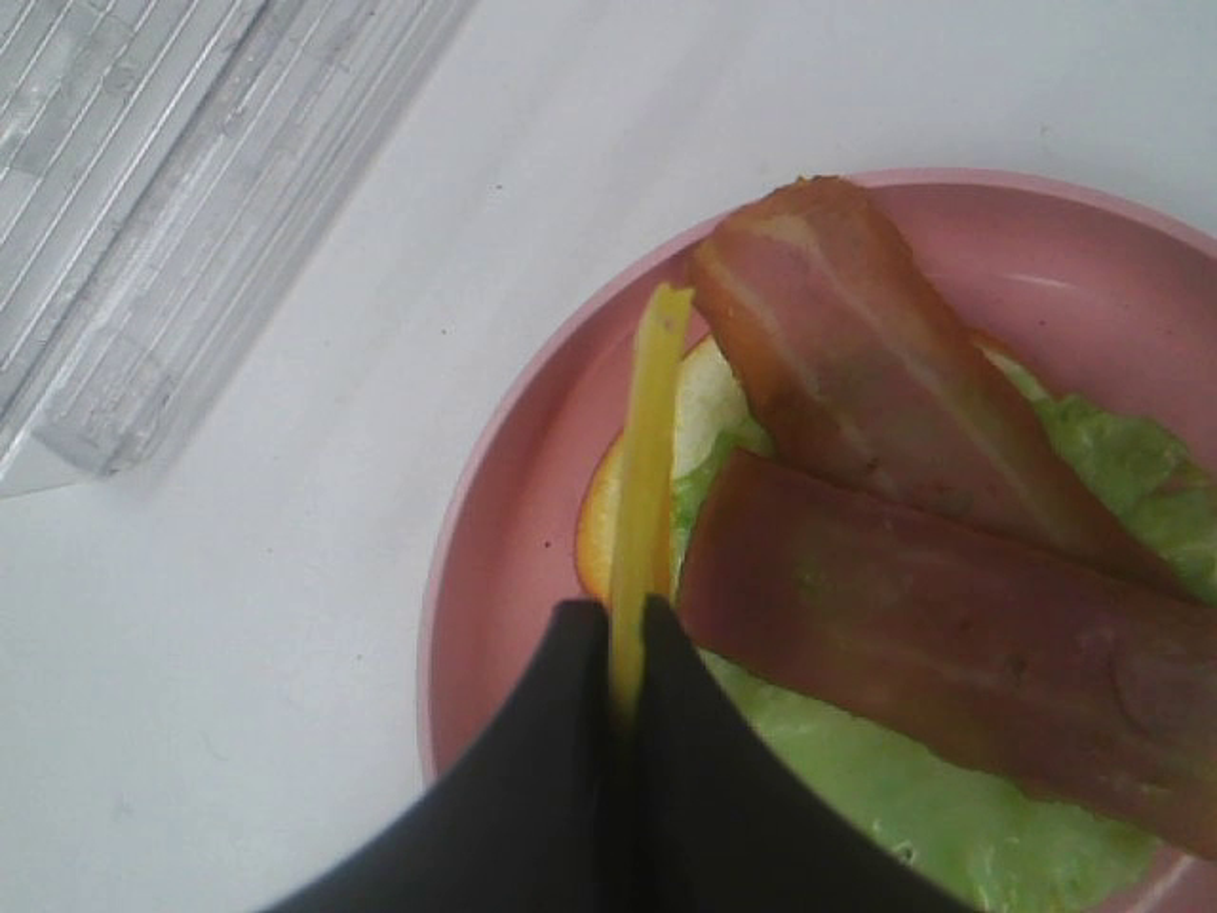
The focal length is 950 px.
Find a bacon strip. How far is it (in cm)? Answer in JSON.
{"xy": [1046, 674], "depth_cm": 18.2}
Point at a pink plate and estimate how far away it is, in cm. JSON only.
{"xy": [1096, 286], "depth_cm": 20.5}
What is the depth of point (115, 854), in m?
0.24
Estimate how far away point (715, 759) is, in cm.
8.1
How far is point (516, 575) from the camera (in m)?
0.21
